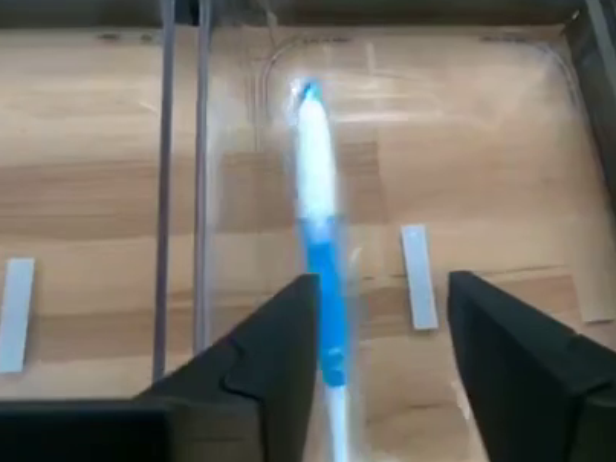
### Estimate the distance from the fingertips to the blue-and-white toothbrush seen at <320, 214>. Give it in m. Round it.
About 0.08 metres

